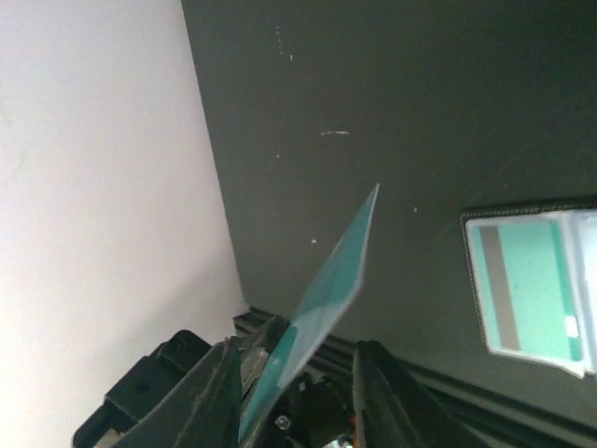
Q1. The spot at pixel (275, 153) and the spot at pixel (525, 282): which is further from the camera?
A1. the spot at pixel (275, 153)

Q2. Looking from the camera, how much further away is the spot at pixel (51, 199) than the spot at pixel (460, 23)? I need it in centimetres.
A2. ~33.2cm

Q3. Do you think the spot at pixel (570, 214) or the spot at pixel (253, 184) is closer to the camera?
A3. the spot at pixel (570, 214)

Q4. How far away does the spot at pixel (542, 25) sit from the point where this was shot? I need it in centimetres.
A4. ~22.0cm

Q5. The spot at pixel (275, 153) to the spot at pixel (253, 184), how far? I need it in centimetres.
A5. ~8.2cm

